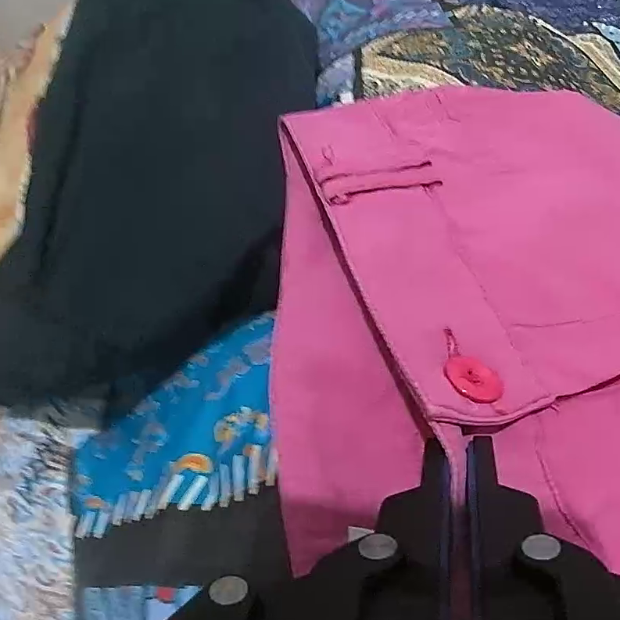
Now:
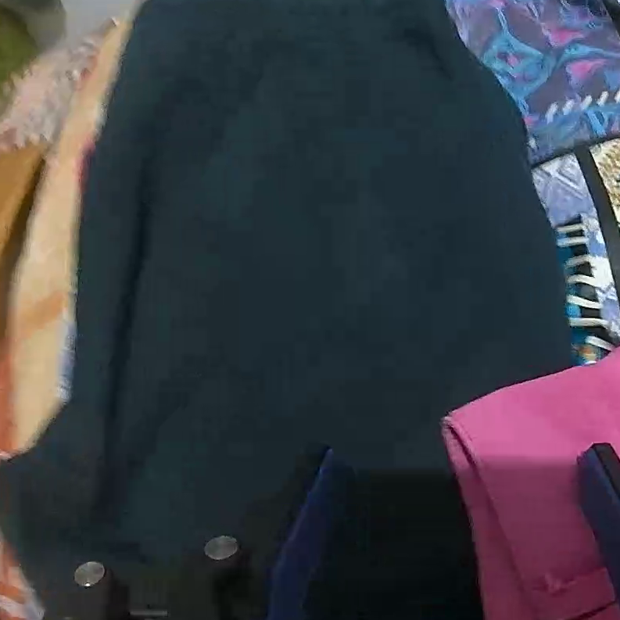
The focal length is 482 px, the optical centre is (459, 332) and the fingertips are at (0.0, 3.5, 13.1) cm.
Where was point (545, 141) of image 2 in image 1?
[339, 52]
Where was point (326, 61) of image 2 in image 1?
[193, 15]
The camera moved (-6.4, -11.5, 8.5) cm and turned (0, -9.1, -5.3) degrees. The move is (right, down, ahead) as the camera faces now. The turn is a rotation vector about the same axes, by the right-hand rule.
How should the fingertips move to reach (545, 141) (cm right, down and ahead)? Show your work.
In image 1: (339, 52)
Lens distortion: too large to triangulate
Estimated depth ≈ 22.7 cm
Right of the camera ≈ 4.3 cm
Down from the camera ≈ -9.6 cm
From the fingertips = (right, down, depth) − fingertips = (4.3, -9.6, 22.7) − (0.0, 3.5, 13.1) = (4.3, -13.1, 9.6) cm
Between the fingers? no
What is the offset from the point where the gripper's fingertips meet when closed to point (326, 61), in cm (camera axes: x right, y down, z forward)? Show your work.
In image 1: (193, 15)
Lens distortion: too large to triangulate
Estimated depth ≈ 19.0 cm
Right of the camera ≈ -6.1 cm
Down from the camera ≈ -12.5 cm
From the fingertips = (right, down, depth) − fingertips = (-6.1, -12.5, 19.0) − (0.0, 3.5, 13.1) = (-6.1, -16.0, 5.9) cm
Between the fingers? no
